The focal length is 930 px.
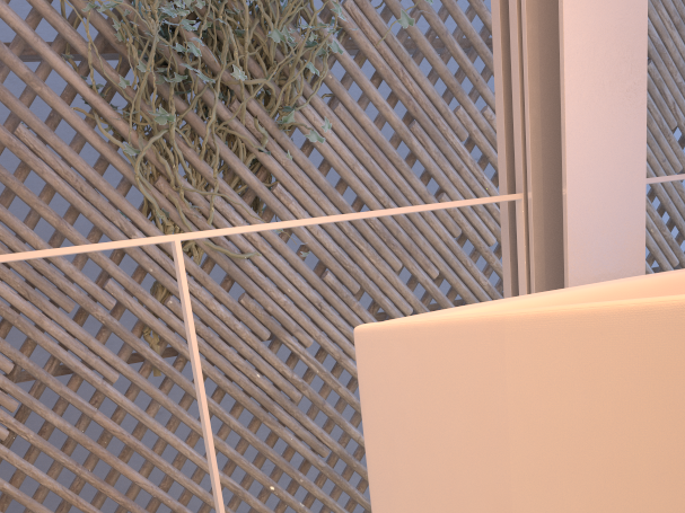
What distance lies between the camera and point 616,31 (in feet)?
5.24

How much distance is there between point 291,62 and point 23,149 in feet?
2.84

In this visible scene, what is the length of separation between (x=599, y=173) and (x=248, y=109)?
168cm

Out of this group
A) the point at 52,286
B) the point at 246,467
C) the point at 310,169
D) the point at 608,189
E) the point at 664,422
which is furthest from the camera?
the point at 310,169

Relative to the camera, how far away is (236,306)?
9.80 feet

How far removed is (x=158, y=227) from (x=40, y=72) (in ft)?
1.50

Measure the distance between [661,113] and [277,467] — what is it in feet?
6.61

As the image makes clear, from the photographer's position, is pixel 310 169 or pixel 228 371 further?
pixel 310 169

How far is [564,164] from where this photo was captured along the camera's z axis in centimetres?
155

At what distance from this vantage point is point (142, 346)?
9.20ft

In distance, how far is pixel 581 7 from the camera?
157 cm

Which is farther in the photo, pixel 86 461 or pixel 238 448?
pixel 238 448

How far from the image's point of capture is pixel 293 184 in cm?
314

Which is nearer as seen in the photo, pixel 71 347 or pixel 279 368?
pixel 71 347

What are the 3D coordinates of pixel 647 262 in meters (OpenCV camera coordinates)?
(1.20, 0.04, 4.09)

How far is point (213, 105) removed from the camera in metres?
2.94

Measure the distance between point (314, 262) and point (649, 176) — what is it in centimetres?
146

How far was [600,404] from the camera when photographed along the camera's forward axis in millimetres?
740

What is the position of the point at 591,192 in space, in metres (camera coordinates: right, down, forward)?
(0.36, -0.08, 1.57)

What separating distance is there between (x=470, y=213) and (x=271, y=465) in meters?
1.61

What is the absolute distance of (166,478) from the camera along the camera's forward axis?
2.86 meters

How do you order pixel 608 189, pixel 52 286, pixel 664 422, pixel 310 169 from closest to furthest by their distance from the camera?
pixel 664 422 < pixel 608 189 < pixel 52 286 < pixel 310 169

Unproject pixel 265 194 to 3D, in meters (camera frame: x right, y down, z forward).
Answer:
(-0.23, -0.17, 3.09)
